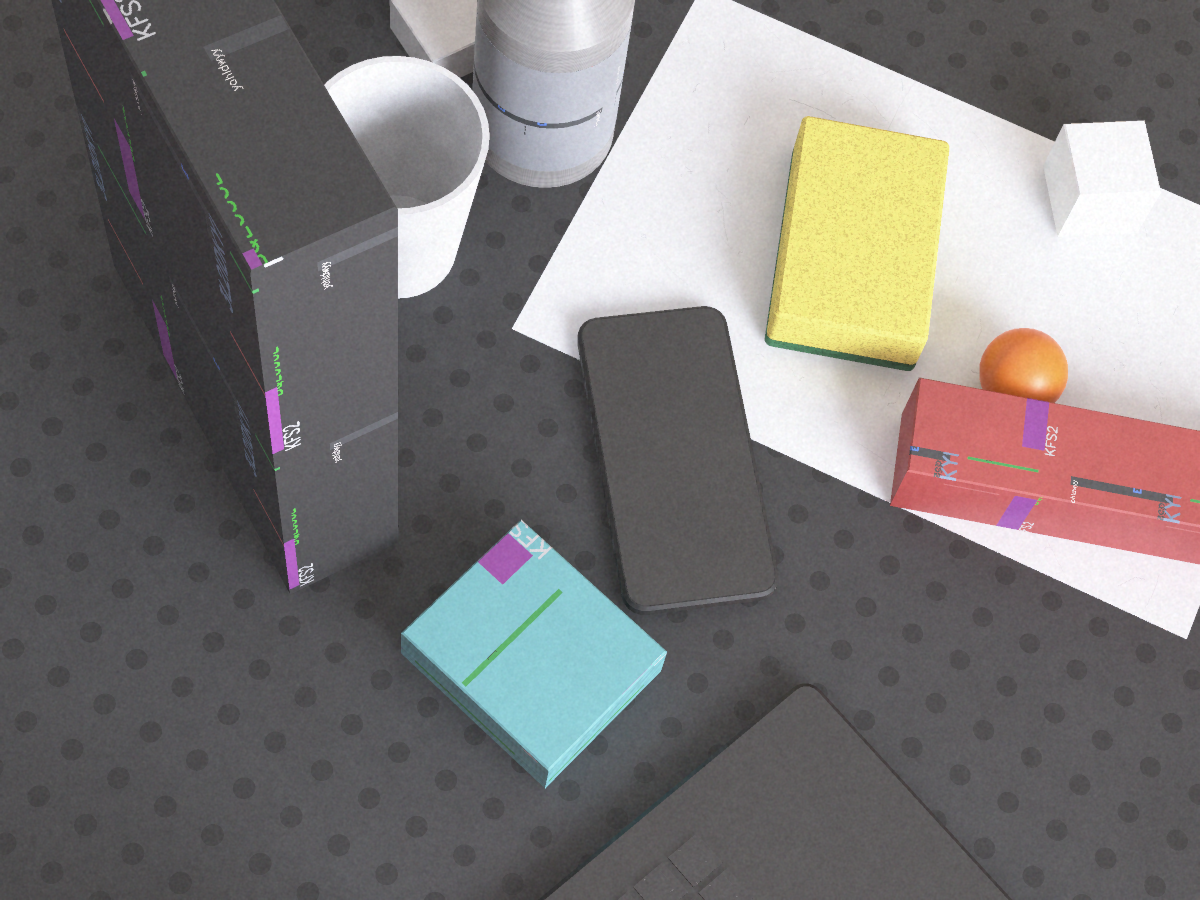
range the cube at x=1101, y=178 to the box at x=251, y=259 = 19.1 in
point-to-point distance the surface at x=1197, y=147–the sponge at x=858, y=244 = 7.7 in
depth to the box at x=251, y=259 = 28.6 in
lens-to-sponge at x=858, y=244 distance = 41.2 in
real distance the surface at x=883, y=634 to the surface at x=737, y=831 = 4.5 in
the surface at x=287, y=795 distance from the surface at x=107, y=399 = 7.9 in
